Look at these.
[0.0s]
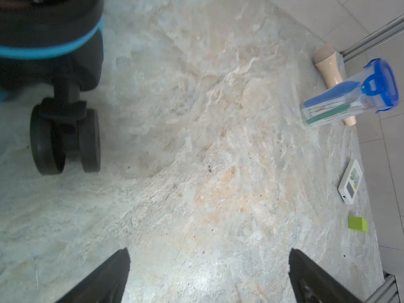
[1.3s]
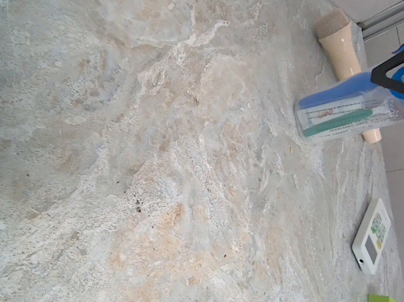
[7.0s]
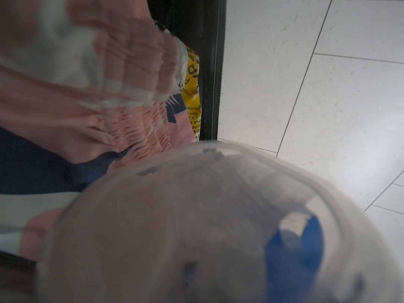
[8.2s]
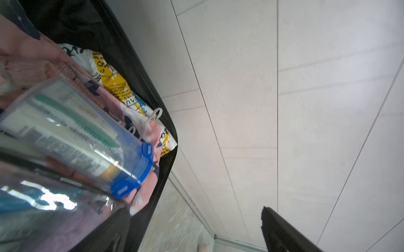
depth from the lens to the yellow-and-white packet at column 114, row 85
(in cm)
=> 21.5 centimetres
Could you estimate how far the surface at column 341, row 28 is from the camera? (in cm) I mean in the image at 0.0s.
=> 53.0 centimetres
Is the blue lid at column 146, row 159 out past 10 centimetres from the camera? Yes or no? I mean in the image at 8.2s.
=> yes
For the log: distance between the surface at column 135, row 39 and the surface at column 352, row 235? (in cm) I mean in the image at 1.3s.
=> 43.7 centimetres
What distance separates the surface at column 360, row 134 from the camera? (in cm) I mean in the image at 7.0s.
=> 18.5 centimetres
